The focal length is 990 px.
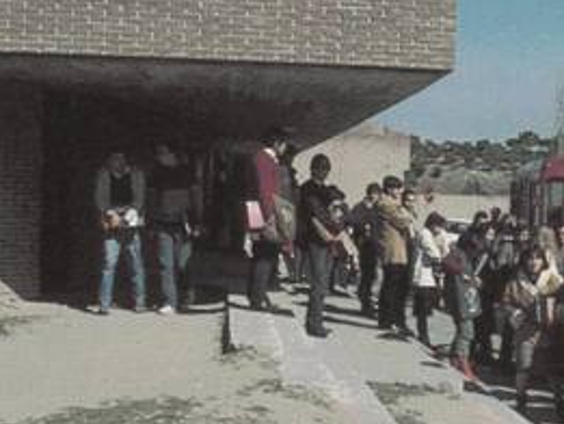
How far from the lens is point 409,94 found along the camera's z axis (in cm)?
1151

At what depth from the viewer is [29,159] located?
41.6ft

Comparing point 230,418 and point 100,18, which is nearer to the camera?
point 230,418

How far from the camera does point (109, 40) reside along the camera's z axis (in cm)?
964

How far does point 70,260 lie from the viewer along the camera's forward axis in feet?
49.1

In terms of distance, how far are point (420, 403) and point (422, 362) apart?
84.8 inches

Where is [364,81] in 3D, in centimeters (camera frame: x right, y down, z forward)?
(88, -140, 1048)

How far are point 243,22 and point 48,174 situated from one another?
20.6ft

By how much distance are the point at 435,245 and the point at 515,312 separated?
7.67 feet

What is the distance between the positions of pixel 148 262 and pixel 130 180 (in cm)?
484

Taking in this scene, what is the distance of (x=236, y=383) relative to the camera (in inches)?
277

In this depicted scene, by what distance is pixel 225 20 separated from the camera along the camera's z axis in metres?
9.63

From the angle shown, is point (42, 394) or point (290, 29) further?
point (290, 29)

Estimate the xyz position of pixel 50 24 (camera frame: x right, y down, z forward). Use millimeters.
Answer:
(-2169, -1783, 9654)

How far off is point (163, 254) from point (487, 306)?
3.71 meters

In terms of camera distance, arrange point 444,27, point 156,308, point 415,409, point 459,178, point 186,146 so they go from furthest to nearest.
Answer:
point 459,178, point 186,146, point 156,308, point 444,27, point 415,409

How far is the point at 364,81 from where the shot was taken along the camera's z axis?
10.5 meters

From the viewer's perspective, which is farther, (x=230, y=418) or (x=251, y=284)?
(x=251, y=284)

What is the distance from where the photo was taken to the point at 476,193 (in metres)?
52.3

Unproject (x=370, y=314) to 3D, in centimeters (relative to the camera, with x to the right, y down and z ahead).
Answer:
(121, 138, 1327)

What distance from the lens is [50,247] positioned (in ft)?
48.5

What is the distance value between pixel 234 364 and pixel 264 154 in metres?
2.44

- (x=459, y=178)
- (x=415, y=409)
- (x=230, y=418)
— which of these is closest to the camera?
(x=230, y=418)
